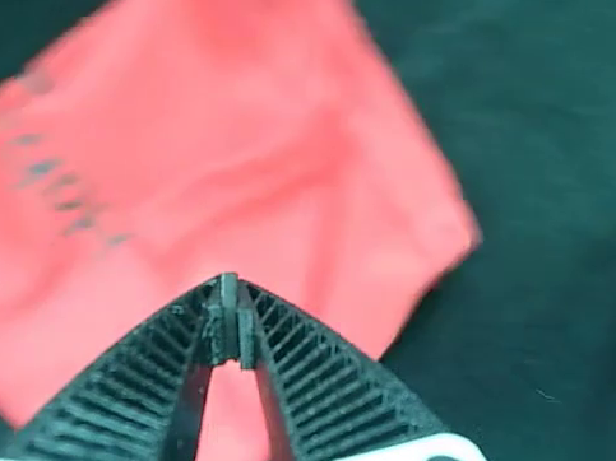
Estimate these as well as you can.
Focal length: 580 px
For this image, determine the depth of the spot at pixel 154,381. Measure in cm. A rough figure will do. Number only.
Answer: 10
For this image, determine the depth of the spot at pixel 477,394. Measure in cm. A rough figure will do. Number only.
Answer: 22
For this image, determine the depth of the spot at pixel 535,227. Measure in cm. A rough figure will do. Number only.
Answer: 22
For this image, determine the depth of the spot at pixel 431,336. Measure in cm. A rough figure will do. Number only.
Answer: 22
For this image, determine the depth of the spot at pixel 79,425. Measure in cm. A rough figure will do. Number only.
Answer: 9
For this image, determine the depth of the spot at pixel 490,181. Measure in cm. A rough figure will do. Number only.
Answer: 22
